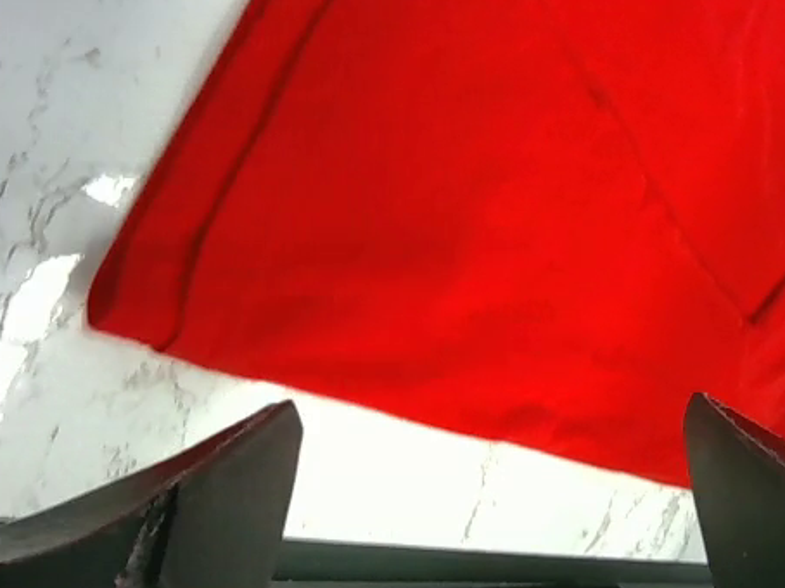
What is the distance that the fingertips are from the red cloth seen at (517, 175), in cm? 12.6cm
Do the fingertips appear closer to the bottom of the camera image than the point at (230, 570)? no
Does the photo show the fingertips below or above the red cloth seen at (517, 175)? below
